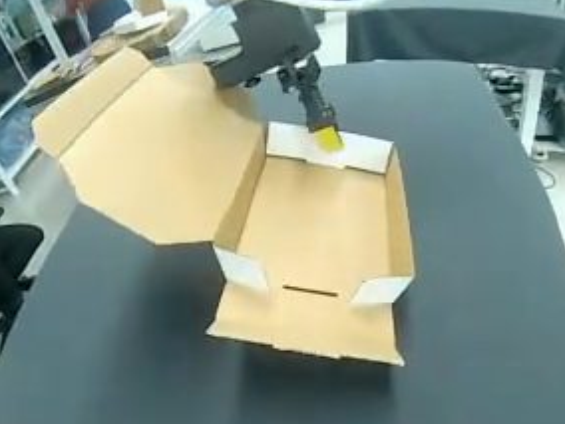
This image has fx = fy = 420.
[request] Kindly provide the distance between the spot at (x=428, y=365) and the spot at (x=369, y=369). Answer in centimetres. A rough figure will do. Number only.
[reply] 5
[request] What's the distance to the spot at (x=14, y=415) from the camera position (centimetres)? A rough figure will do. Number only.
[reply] 38
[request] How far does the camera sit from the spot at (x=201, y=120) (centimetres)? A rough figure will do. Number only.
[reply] 41
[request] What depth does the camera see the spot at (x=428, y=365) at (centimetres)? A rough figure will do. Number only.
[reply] 33
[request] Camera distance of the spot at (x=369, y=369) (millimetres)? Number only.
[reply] 337
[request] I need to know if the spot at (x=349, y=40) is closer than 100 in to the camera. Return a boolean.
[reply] true
